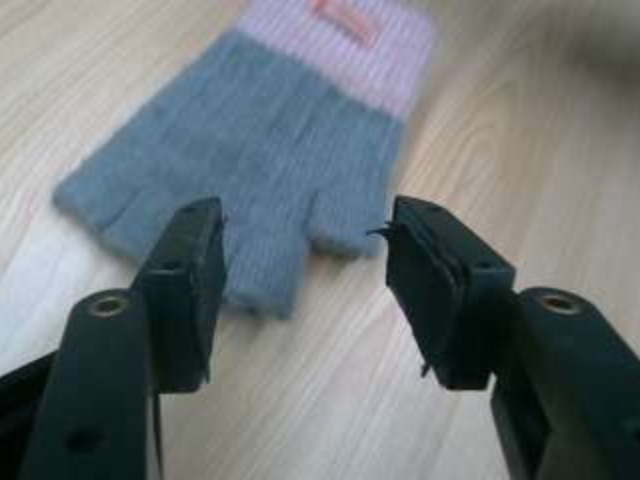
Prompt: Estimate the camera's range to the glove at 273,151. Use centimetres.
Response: 18

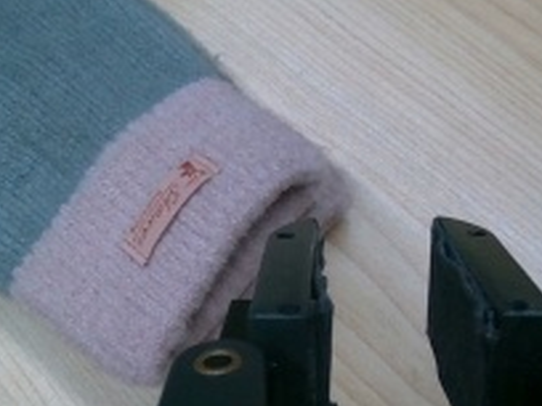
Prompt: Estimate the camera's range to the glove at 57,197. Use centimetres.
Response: 17

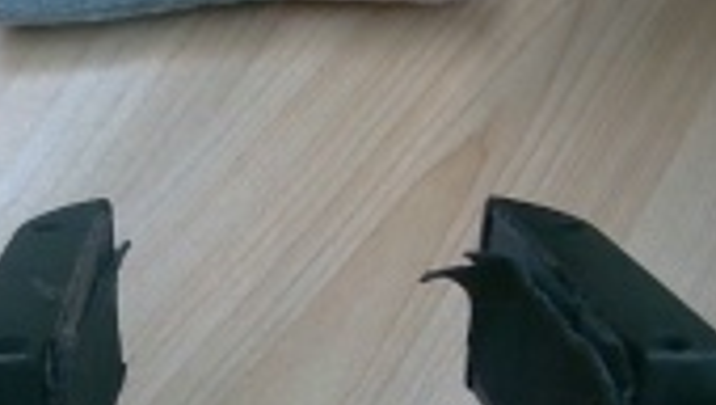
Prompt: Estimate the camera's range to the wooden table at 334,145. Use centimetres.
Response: 21

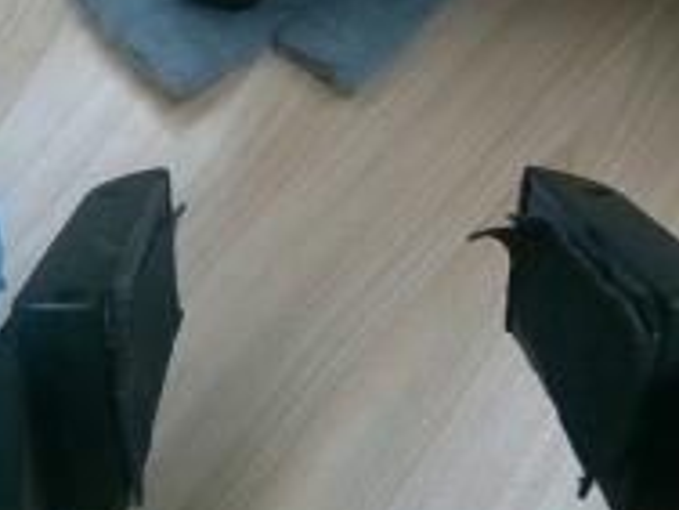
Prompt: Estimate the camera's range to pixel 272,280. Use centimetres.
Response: 19

